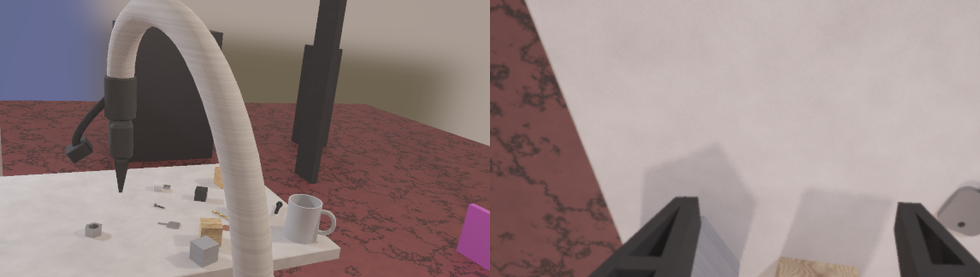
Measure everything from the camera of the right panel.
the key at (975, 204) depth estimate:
10.0 inches.
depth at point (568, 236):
53.6 inches.
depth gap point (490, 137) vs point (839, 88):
38.3 inches.
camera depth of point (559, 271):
56.8 inches.
